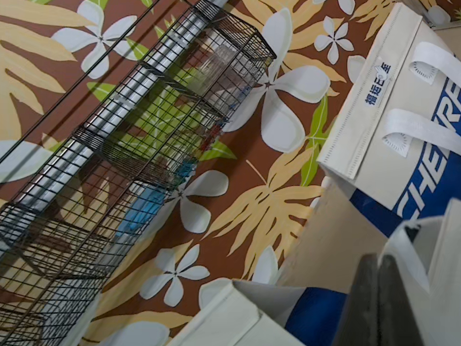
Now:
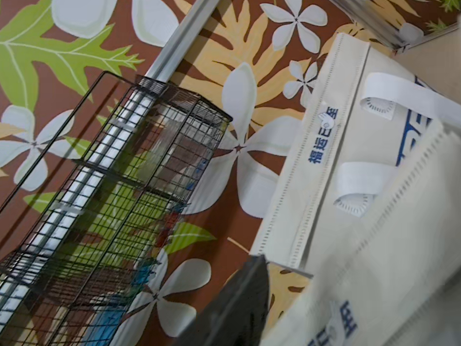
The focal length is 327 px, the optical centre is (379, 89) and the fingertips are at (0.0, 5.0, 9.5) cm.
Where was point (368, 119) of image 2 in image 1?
[413, 79]
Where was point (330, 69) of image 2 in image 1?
[388, 30]
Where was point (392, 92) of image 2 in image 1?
[437, 61]
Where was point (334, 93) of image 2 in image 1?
[389, 51]
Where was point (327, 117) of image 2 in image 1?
[381, 70]
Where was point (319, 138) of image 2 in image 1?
[374, 85]
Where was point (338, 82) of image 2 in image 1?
[393, 43]
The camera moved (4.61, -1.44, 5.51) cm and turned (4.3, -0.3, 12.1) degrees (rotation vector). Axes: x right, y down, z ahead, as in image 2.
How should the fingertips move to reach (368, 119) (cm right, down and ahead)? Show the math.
In image 1: (413, 79)
Lens distortion: small
Without the rotation = (413, 79) rotated by (-4.3, 0.3, -12.1) degrees = (414, 96)
Shift in x = 414 - 368 = 46 px
Pixels from centre = 414 - 379 = 35 px
Depth = (focal length · move right - pixels from centre · move ahead) / shift = (327 · 4.61 - 35 · 5.51) / 46 = (1507.47 - 192.85) / 46 = 1314.62 / 46 = 28.6 cm
Right of the camera = (x - centre x) · depth / focal length = (368 - 379) · 28.6 / 327 = -1.0 cm
Down from the camera = (y - centre y) · depth / focal length = (119 - 89) · 28.6 / 327 = 2.6 cm
From the fingertips = (right, down, depth) - fingertips = (-1.0, 2.6, 28.6) - (0.0, 5.0, 9.5) = (-1.0, -2.4, 19.1) cm
If I closed now, would that point be between the fingertips? no
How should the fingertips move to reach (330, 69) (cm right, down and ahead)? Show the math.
In image 1: (388, 30)
Lens distortion: small
Without the rotation = (388, 30) rotated by (-4.3, 0.3, -12.1) degrees = (380, 54)
Shift in x = 380 - 330 = 50 px
Pixels from centre = 380 - 379 = 1 px
Depth = (focal length · move right - pixels from centre · move ahead) / shift = (327 · 4.61 - 1 · 5.51) / 50 = (1507.47 - 5.51) / 50 = 1501.96 / 50 = 30.0 cm
Right of the camera ≈ -4.4 cm
Down from the camera ≈ -1.7 cm
From the fingertips = (right, down, depth) - fingertips = (-4.4, -1.7, 30.0) - (0.0, 5.0, 9.5) = (-4.4, -6.7, 20.5) cm
If I closed now, would that point be between the fingertips? no
